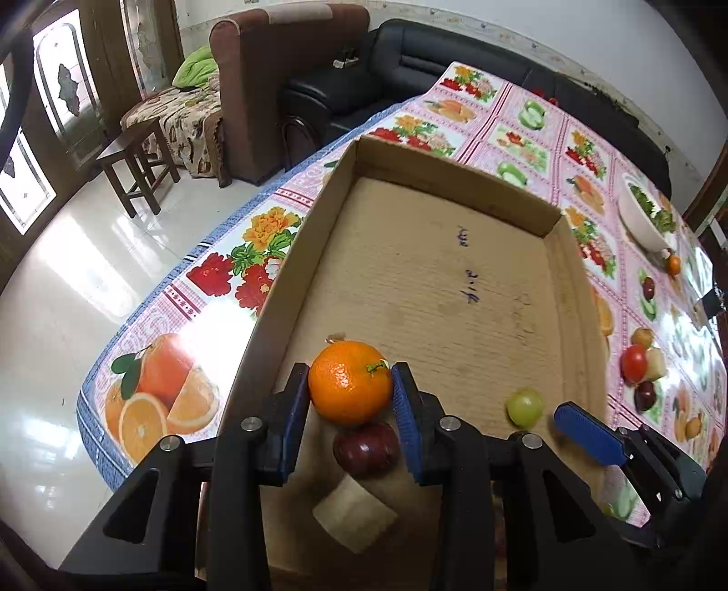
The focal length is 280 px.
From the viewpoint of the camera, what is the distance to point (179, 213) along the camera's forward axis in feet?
4.272

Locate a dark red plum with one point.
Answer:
(366,450)

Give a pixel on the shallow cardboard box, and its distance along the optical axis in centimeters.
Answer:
[455,182], 21.6 centimeters

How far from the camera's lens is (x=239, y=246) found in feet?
0.626

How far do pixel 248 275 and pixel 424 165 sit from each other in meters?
0.167

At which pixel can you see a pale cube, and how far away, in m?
(355, 516), 0.090 m

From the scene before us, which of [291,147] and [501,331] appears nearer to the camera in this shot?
[501,331]

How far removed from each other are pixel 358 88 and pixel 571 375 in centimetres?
136.9

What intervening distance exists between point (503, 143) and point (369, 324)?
1.132 ft

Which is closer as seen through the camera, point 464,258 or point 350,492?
point 350,492

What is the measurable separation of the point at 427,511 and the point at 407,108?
17.27 inches

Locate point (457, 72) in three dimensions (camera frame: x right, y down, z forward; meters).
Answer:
(0.197, -0.414, 0.362)

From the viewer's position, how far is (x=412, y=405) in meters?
0.090

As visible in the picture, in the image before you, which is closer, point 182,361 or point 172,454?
point 172,454

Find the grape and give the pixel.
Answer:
[524, 407]

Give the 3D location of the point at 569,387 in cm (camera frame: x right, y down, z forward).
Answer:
(15.8, 6.4, 14.8)

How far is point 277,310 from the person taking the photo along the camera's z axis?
0.137m

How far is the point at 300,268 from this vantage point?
15.7cm

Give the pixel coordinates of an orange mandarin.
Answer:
(351, 382)

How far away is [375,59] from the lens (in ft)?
3.559

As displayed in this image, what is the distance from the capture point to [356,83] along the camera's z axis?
1037 millimetres

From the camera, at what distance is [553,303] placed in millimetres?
188
